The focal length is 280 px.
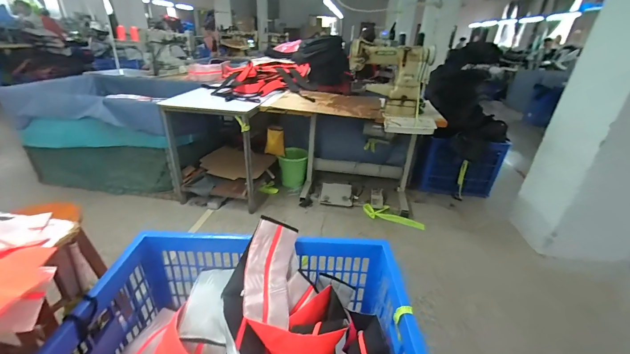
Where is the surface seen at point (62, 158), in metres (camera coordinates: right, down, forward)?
(-1.633, -0.120, 1.794)

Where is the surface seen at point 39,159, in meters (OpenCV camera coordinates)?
(-1.798, -0.115, 1.809)

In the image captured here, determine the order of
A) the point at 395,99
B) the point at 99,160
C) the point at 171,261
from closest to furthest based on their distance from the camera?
the point at 171,261 < the point at 395,99 < the point at 99,160

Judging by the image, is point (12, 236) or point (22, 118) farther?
point (22, 118)

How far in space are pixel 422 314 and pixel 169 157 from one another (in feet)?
5.50

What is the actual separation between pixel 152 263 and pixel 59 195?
1598 millimetres

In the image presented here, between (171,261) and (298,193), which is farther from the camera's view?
(298,193)

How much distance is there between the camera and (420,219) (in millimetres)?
1934

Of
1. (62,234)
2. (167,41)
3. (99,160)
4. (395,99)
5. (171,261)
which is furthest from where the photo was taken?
(167,41)

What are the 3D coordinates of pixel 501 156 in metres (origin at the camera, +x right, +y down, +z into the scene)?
(1.380, -0.153, 2.047)

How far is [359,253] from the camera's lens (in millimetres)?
906

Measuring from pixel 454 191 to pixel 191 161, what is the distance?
1.95 meters

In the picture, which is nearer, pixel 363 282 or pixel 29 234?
pixel 29 234

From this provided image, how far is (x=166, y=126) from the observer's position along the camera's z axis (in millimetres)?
1660

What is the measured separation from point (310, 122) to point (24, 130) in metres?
1.71

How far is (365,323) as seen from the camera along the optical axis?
864 mm

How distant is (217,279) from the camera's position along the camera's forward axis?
33.85 inches

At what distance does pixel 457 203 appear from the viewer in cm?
205.6

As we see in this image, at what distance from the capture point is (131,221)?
173.7cm

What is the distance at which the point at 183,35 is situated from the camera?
237.9 centimetres

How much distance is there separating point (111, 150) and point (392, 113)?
1.78 m

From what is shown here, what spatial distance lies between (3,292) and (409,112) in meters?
1.67

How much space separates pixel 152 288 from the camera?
2.997ft
